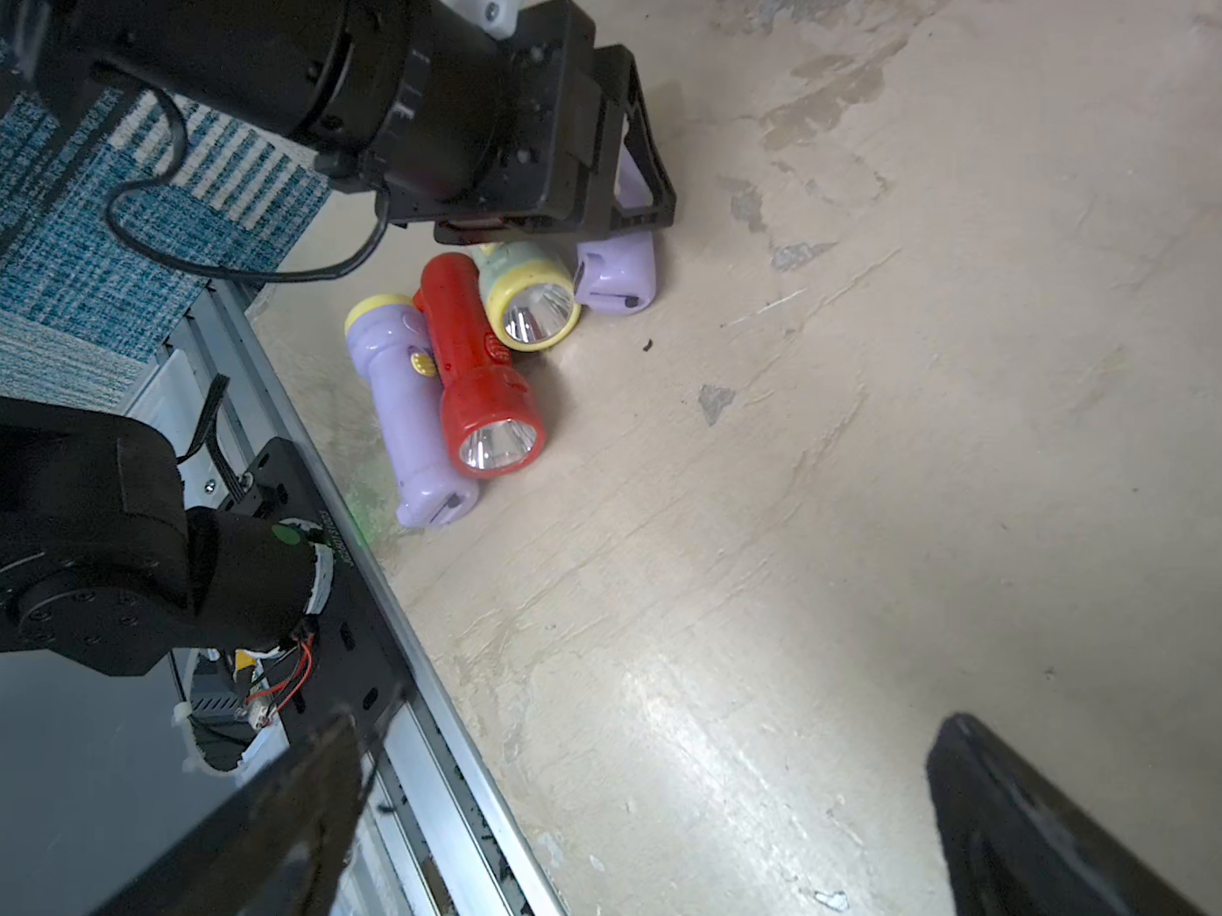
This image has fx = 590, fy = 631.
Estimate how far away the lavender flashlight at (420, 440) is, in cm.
31.0
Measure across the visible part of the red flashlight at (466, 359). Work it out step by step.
True size ≈ 12.1 cm
Edges: (430, 260), (509, 472)
Size in the image = √((509 - 430)² + (472 - 260)²) = 226 px
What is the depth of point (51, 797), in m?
0.39
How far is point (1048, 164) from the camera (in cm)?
22.8
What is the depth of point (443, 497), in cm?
28.4
